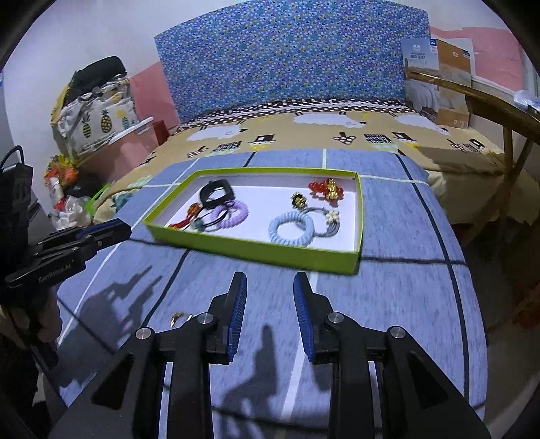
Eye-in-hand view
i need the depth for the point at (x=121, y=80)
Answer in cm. 72.8 cm from the camera.
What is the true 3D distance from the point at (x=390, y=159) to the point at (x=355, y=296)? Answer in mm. About 306 mm.
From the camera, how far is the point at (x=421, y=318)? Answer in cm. 13.4 cm.
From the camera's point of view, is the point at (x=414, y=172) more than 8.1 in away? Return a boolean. true
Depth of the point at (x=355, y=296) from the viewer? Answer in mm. I'd say 169 mm.
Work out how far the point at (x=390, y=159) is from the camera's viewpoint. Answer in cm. The camera is 34.2 cm from the point at (x=390, y=159).
